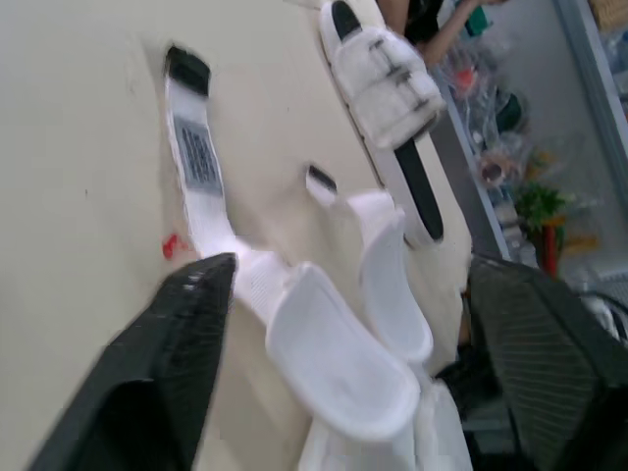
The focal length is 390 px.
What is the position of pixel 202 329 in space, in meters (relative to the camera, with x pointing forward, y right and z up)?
(0.075, -0.023, -0.019)

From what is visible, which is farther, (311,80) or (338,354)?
(311,80)

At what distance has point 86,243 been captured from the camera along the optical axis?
0.13m

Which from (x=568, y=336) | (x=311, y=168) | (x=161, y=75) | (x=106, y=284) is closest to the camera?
(x=568, y=336)

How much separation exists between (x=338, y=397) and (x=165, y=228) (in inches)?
3.79

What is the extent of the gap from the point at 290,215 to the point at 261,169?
33mm

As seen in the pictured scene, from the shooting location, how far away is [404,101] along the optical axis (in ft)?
1.18

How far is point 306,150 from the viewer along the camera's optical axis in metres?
0.27

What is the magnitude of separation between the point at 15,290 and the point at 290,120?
19.8cm

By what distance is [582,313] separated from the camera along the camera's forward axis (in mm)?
68

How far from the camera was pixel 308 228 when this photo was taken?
24.6 cm

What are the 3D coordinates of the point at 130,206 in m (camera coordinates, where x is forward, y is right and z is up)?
(0.145, -0.072, 0.010)

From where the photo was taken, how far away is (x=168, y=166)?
165mm

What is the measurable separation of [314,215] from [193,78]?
11.0 cm

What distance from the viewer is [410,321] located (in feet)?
0.67

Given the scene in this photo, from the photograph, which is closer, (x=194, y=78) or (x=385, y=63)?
(x=194, y=78)

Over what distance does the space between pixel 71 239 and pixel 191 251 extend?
4.8 cm

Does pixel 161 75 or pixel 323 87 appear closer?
pixel 161 75

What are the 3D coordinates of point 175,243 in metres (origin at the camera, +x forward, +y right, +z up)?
(0.157, -0.059, -0.004)

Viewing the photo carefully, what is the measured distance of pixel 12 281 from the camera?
0.352ft

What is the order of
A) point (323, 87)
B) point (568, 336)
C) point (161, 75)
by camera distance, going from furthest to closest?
point (323, 87)
point (161, 75)
point (568, 336)

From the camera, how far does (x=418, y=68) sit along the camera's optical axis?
365mm

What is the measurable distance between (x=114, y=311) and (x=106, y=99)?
0.275ft
